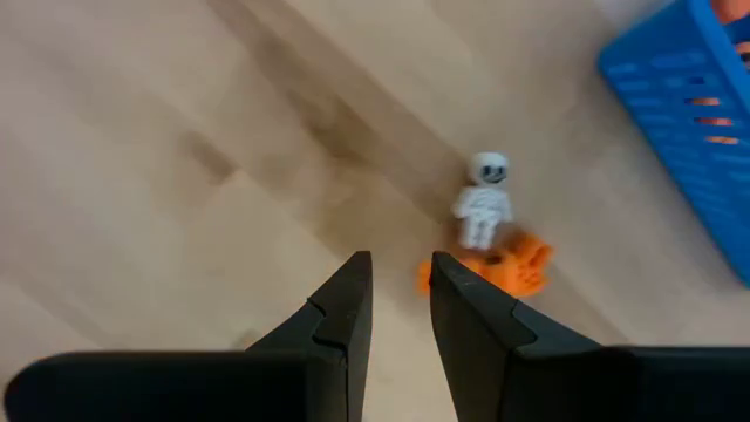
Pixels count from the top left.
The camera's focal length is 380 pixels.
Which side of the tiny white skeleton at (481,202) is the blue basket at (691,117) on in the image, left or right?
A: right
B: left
A
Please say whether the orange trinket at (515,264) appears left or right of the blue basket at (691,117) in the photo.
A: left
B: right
A
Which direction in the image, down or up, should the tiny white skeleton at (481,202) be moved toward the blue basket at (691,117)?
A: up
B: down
A
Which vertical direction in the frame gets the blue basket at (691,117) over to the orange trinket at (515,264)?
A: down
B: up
A
